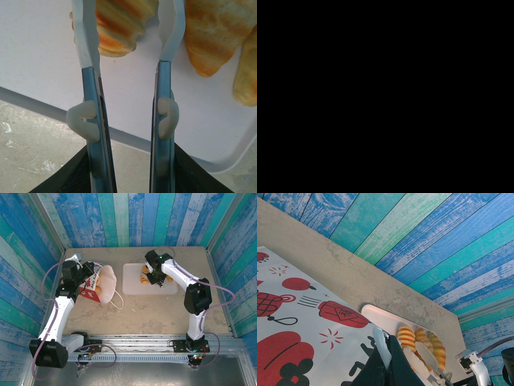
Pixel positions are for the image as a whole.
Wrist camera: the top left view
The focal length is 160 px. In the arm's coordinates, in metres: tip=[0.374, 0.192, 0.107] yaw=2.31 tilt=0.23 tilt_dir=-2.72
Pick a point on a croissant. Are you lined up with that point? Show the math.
Croissant: at (208, 36)
Going straight down, the gripper lands at: (125, 102)
Error right in the image ~ 0.075 m
Error up in the image ~ 0.069 m
Image right, in the arm's axes = (cos(yaw), sin(yaw)) = (cos(2.31), sin(2.31)) = (-0.674, 0.739)
Image up, in the arm's axes = (-sin(yaw), cos(yaw)) = (-0.739, -0.674)
Move = error right * image right + error up * image up = 0.075 * (-0.674, 0.739) + 0.069 * (-0.739, -0.674) = (-0.102, 0.009) m
Target = tip + move = (0.374, 0.192) + (-0.102, 0.009) = (0.272, 0.201) m
Length of the move = sqrt((-0.102)**2 + 0.009**2) = 0.102 m
Lined up (within 0.02 m)? 0.102 >= 0.02, so no
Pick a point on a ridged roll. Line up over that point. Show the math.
Ridged roll: at (116, 28)
Going straight down, the gripper lands at: (125, 102)
Error right in the image ~ -0.007 m
Error up in the image ~ 0.077 m
Image right, in the arm's axes = (cos(yaw), sin(yaw)) = (cos(2.31), sin(2.31)) = (-0.674, 0.739)
Image up, in the arm's axes = (-sin(yaw), cos(yaw)) = (-0.739, -0.674)
Move = error right * image right + error up * image up = -0.007 * (-0.674, 0.739) + 0.077 * (-0.739, -0.674) = (-0.052, -0.057) m
Target = tip + move = (0.374, 0.192) + (-0.052, -0.057) = (0.322, 0.135) m
Length of the move = sqrt((-0.052)**2 + (-0.057)**2) = 0.077 m
Lined up before moving (within 0.02 m)? 0.077 >= 0.02, so no
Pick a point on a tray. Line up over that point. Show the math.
Tray: at (44, 56)
Going straight down, the gripper lands at: (125, 102)
Error right in the image ~ -0.087 m
Error up in the image ~ 0.055 m
Image right, in the arm's axes = (cos(yaw), sin(yaw)) = (cos(2.31), sin(2.31)) = (-0.674, 0.739)
Image up, in the arm's axes = (-sin(yaw), cos(yaw)) = (-0.739, -0.674)
Move = error right * image right + error up * image up = -0.087 * (-0.674, 0.739) + 0.055 * (-0.739, -0.674) = (0.018, -0.101) m
Target = tip + move = (0.374, 0.192) + (0.018, -0.101) = (0.392, 0.091) m
Length of the move = sqrt(0.018**2 + (-0.101)**2) = 0.103 m
Lined up before moving (within 0.02 m)? 0.103 >= 0.02, so no
